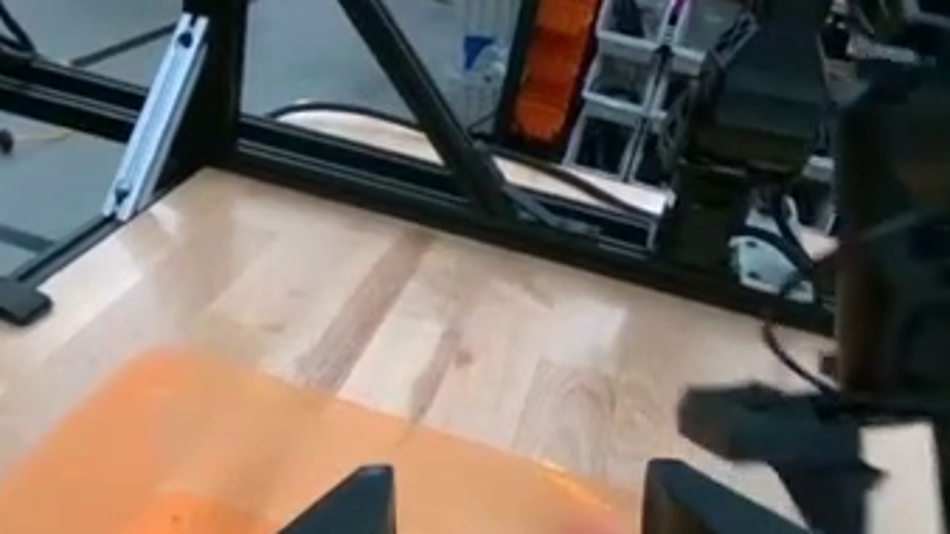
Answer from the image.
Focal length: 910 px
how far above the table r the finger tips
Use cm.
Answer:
The drop is 21.1 cm.
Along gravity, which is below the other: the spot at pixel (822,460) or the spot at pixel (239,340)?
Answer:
It's the spot at pixel (239,340).
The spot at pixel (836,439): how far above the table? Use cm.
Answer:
It's 9.7 cm up.
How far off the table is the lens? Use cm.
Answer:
It's 28.3 cm up.
